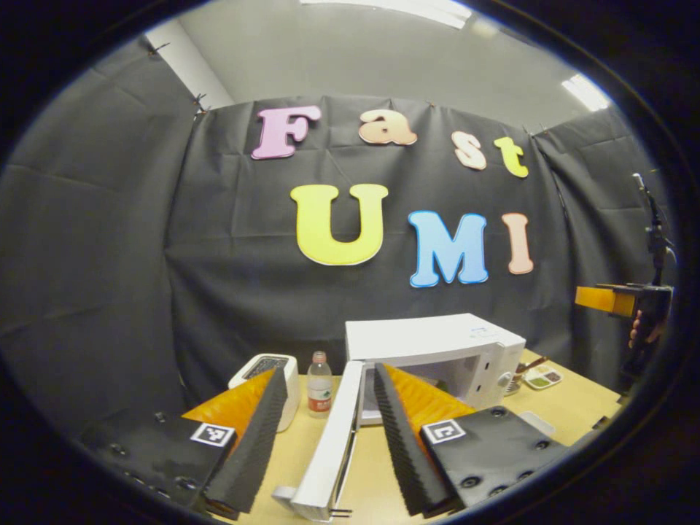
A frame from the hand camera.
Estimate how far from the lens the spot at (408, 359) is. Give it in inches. It's about 16.9 in away.
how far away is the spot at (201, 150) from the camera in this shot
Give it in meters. Looks like 0.749 m.
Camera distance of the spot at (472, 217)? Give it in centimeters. The spot at (472, 217) sits about 88.5 cm away.
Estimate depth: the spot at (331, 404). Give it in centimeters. About 52.8 cm.
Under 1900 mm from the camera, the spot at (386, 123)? yes
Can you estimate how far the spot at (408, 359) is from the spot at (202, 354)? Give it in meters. Roughly 0.766 m in a straight line.
